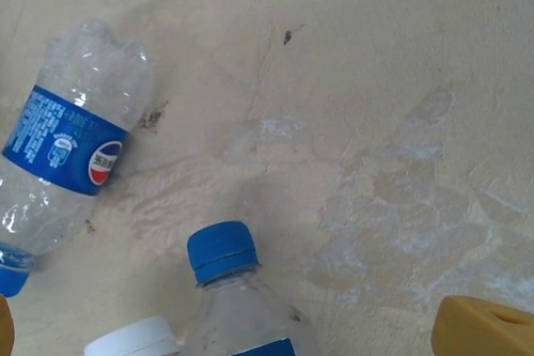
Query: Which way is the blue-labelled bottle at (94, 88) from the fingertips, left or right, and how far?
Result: Left: 6.6 centimeters
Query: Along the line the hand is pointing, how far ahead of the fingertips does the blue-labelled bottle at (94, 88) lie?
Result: 14.0 centimeters
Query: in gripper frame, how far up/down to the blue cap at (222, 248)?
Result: Down: 4.3 centimeters
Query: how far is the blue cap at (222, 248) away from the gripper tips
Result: 8.9 centimeters
